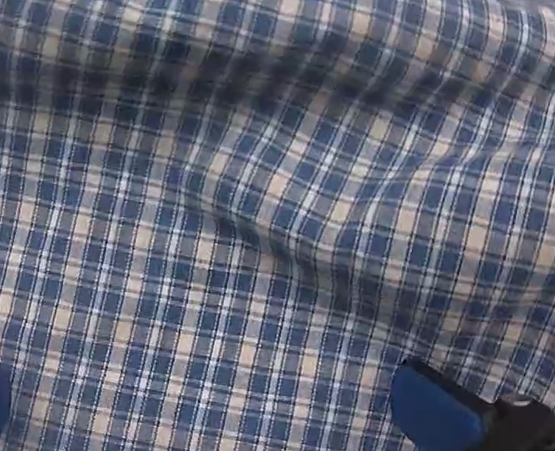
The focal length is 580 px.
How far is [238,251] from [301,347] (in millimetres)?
32

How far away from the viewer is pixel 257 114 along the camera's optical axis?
0.508 feet

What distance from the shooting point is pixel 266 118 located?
155 millimetres

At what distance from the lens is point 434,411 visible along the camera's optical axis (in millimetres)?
115

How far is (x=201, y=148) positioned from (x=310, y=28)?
4.5cm

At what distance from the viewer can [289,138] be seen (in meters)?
0.155

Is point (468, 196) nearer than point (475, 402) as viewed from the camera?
No

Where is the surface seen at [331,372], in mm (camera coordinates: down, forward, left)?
(39, 153, -15)

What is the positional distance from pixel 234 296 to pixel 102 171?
0.167 ft

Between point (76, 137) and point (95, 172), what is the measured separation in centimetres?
1.2

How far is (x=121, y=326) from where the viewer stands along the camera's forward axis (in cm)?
15.4

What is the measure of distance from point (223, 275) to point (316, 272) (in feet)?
0.086

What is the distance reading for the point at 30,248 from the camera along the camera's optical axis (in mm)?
155

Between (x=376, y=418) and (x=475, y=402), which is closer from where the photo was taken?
(x=475, y=402)

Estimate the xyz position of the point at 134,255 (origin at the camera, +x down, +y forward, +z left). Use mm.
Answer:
(9, 159, 40)

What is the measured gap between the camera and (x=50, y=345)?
0.488ft

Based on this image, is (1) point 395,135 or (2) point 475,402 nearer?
(2) point 475,402

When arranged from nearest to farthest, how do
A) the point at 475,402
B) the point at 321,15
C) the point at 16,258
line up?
1. the point at 475,402
2. the point at 321,15
3. the point at 16,258

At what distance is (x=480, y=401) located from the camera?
4.11 inches

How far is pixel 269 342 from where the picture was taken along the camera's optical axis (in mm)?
155

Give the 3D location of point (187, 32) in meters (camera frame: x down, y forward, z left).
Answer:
(-0.046, 0.130, 0.020)

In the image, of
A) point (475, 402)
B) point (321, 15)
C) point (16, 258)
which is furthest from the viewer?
point (16, 258)

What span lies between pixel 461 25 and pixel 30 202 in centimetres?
12.8
